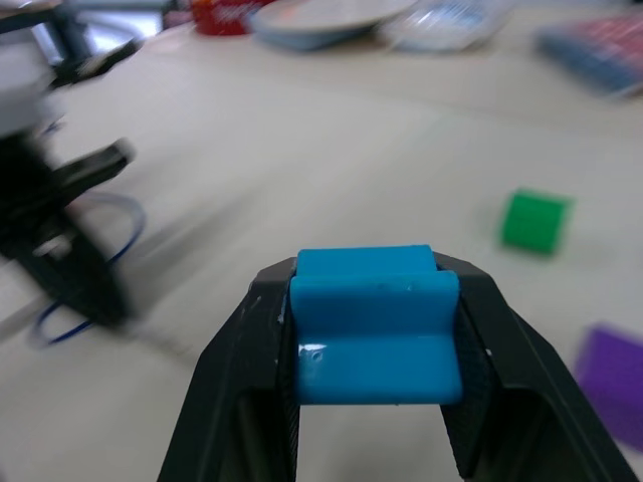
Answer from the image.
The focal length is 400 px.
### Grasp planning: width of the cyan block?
2.9 centimetres.

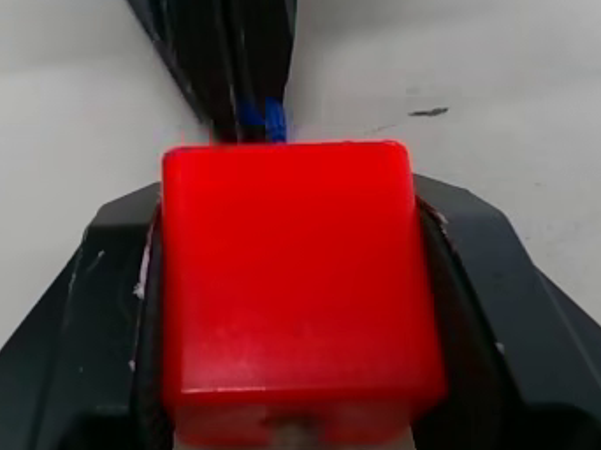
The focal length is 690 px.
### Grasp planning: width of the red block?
2.8 centimetres.

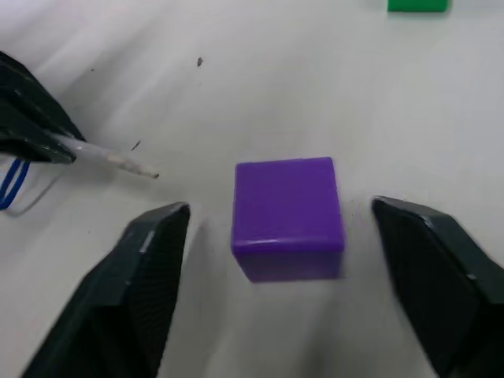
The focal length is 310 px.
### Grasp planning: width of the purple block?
2.9 centimetres.

